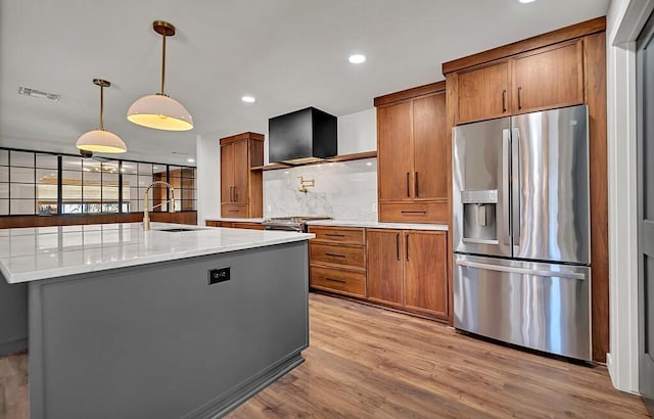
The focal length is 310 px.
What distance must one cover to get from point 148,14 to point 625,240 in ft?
10.7

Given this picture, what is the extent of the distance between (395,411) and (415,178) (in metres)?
2.26

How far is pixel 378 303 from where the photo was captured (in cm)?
336

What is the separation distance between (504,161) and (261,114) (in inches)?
123

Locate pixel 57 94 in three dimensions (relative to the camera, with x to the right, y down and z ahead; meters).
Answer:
(-3.03, -1.29, 3.52)

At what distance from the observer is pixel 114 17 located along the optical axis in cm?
210

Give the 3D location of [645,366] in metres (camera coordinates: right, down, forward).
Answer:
(1.69, 0.83, 1.66)

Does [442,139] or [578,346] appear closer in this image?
[578,346]

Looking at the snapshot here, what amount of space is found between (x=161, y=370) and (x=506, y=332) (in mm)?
2320

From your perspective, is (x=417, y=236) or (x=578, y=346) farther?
(x=417, y=236)

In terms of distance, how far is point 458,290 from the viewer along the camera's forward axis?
2639 mm

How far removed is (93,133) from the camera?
3189mm

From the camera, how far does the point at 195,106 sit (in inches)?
156

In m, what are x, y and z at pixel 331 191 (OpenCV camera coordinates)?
(0.07, -0.25, 4.45)

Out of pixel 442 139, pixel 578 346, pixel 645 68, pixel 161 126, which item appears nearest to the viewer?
pixel 645 68

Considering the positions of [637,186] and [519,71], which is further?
[519,71]

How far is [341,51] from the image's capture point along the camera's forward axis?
8.50ft

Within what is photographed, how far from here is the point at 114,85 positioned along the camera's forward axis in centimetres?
325

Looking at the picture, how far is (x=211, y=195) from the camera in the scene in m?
5.76

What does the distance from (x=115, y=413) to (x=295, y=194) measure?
3790mm

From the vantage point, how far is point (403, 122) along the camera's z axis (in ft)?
11.3

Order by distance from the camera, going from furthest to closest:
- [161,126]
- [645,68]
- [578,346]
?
[161,126], [578,346], [645,68]

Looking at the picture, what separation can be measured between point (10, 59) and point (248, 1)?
2354 millimetres
